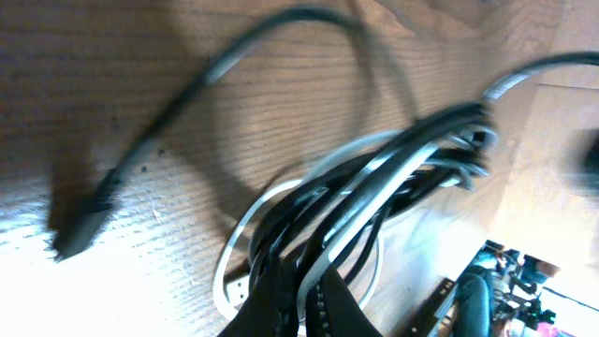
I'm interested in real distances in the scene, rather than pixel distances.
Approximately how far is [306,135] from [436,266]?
0.411 metres

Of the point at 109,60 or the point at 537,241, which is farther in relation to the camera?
the point at 537,241

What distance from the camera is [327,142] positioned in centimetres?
18.1

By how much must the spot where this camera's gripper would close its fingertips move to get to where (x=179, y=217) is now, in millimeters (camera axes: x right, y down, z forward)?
(-49, -14, 29)

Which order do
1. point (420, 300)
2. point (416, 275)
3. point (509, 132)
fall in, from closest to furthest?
point (416, 275) < point (420, 300) < point (509, 132)

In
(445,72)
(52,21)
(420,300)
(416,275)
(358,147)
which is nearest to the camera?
(52,21)

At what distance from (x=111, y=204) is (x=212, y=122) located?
0.153ft

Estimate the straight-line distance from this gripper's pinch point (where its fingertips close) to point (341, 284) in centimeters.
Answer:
2.3

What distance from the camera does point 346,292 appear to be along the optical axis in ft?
0.233

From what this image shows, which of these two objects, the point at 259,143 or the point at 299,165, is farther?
the point at 299,165

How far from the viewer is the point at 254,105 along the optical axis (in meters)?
0.135

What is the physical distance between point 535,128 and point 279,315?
2.800 feet

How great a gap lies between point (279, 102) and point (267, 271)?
0.086 m

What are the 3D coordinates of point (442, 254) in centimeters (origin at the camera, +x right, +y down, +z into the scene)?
(22.4, 13.6, 48.3)

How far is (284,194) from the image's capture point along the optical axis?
0.544ft

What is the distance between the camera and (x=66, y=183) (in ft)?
0.303

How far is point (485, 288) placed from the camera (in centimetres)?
153.7

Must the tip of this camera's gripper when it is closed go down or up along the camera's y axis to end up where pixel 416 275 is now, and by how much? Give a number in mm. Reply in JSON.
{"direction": "down", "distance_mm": 108}

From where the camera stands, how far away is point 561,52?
64.7cm

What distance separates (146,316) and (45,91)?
9.4cm

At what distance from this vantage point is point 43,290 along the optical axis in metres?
0.096

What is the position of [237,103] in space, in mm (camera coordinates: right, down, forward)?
(-27, -28, 128)

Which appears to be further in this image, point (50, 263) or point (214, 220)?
point (214, 220)

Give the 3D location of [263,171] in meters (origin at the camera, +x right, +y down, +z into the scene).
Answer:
(-0.019, 0.001, 0.150)

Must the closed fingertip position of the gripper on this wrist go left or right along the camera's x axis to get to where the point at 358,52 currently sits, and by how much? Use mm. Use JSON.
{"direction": "right", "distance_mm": 34}

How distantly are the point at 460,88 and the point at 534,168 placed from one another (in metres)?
0.569

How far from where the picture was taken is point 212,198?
5.25 inches
